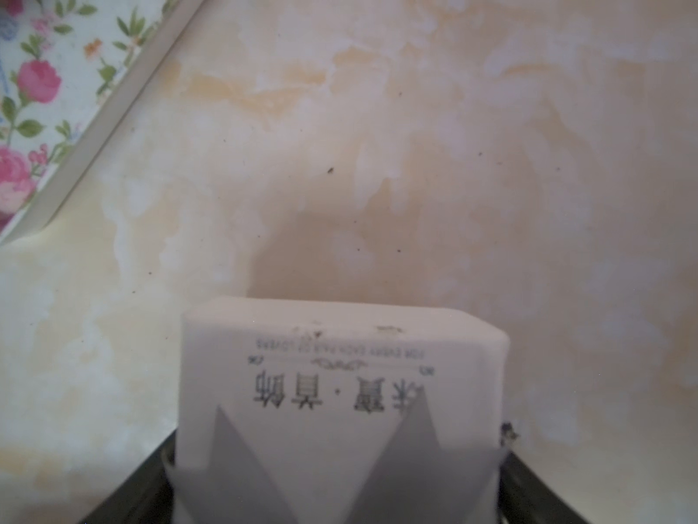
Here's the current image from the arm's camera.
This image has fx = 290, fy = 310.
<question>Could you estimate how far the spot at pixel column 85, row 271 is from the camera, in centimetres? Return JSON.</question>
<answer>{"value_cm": 9.9}</answer>
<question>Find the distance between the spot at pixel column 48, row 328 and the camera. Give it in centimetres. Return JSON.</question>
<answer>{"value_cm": 9.9}</answer>
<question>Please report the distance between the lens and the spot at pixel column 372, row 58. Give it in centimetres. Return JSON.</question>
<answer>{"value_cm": 9.9}</answer>
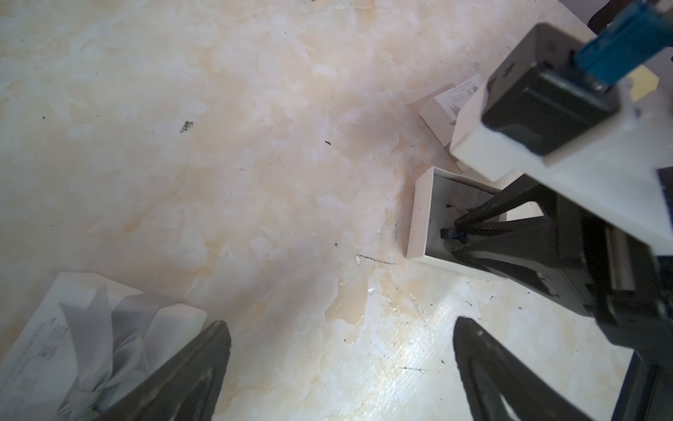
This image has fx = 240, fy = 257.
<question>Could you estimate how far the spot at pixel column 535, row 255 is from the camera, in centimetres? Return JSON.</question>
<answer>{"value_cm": 12.7}</answer>
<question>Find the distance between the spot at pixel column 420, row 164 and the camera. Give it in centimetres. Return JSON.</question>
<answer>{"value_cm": 23.7}</answer>
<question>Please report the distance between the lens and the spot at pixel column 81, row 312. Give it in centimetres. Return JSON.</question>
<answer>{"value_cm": 12.1}</answer>
